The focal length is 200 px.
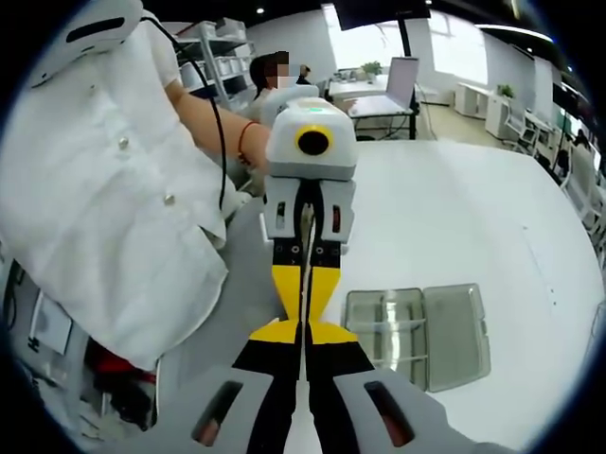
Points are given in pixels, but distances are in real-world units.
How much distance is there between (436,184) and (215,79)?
6.729 ft

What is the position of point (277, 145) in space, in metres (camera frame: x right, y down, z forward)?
(-0.020, -0.065, 0.141)

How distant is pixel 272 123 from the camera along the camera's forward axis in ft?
0.498

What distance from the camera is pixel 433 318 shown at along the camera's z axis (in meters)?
0.229

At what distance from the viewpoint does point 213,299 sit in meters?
0.225

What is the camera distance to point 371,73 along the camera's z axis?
2.128m

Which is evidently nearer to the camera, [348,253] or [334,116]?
[334,116]

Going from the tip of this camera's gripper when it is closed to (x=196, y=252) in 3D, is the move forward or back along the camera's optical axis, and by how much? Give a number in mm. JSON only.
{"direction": "forward", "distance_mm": 73}

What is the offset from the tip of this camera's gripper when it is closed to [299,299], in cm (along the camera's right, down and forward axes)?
(-0.7, -1.6, 0.5)

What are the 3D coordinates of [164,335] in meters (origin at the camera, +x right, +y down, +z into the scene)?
(-0.149, 0.111, 0.154)

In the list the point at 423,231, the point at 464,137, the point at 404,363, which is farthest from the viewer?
the point at 464,137

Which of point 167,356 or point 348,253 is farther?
point 348,253

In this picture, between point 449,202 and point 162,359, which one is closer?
point 162,359

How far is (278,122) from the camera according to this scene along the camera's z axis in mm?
129

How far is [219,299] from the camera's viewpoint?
0.241 m

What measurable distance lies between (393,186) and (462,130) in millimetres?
3363

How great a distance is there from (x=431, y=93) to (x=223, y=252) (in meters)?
2.374

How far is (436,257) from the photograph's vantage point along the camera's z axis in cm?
32.0

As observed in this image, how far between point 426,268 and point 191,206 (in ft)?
1.244

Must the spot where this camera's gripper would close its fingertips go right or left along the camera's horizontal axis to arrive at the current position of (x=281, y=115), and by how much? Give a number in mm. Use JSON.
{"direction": "left", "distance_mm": 20}

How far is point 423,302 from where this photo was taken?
23.8 cm

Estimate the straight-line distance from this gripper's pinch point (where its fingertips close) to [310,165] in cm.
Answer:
11.9

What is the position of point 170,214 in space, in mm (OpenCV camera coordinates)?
(-135, -17, 171)

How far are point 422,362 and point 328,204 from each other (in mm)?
244

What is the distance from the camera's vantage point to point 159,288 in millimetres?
153

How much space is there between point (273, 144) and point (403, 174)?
1.604ft

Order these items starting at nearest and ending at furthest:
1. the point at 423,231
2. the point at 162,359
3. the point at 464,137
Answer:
the point at 162,359, the point at 423,231, the point at 464,137
